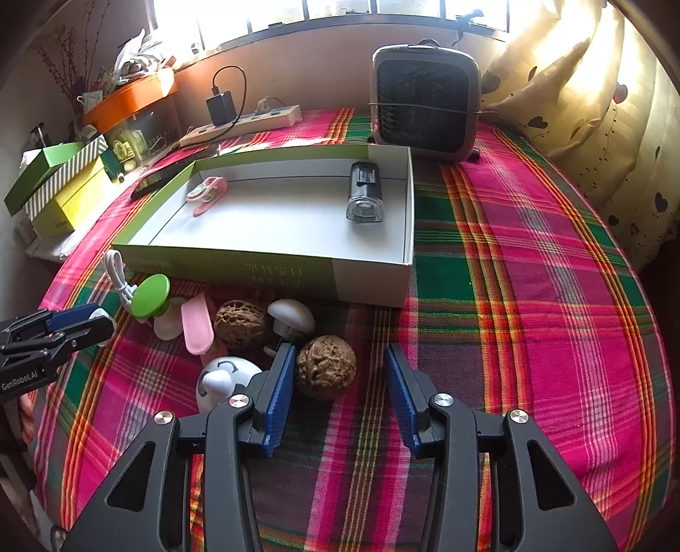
the white mushroom vs the pink clip farther = The pink clip
range to the green disc = 13.1 centimetres
Euclidean the small heater near (425, 98)–the shallow green-and-white box near (370, 278) = 20.7 centimetres
true width of the white mushroom = 2.0 centimetres
farther from viewpoint the black flashlight vs the walnut = The black flashlight
